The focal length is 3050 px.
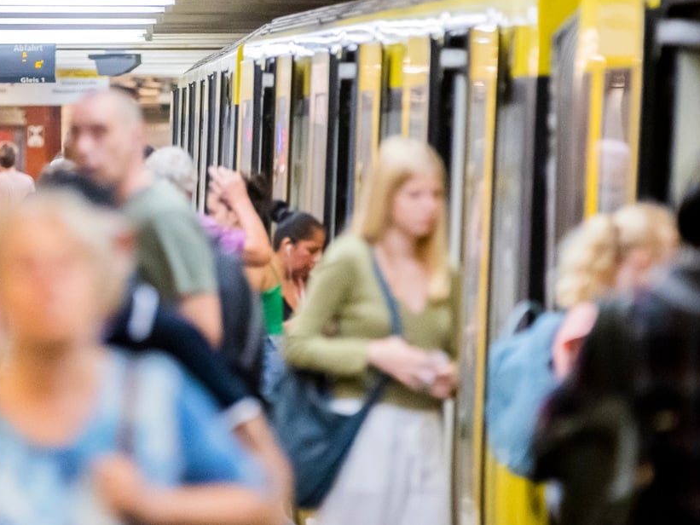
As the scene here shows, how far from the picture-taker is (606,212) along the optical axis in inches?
374

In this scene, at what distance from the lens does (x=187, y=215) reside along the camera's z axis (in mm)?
7385

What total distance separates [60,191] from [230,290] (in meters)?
2.77

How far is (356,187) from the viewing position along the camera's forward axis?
51.4 feet

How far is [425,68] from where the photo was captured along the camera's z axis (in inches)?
519

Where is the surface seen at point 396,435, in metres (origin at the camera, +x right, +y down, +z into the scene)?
(0.13, 0.49, 8.56)

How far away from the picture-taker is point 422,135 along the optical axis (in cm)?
1320

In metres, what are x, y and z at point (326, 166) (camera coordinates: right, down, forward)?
(-0.13, -0.53, 16.83)

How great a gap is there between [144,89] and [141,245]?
2017 inches

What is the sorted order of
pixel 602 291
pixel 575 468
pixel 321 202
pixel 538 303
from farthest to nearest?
pixel 321 202 → pixel 538 303 → pixel 602 291 → pixel 575 468

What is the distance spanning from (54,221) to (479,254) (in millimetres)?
7461

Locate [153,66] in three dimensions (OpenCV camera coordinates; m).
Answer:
(-3.47, -3.45, 53.89)

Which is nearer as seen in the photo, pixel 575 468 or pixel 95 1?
pixel 575 468

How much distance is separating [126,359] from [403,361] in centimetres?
375

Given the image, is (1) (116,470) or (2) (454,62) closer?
(1) (116,470)

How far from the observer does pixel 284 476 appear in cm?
508

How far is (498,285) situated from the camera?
1166 cm

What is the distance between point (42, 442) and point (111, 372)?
191mm

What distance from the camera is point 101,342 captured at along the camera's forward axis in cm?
466

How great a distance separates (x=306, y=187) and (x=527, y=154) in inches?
267

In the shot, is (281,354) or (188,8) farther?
(188,8)

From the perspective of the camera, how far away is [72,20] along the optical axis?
105 ft

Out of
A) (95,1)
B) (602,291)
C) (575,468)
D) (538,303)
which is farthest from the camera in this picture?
(95,1)
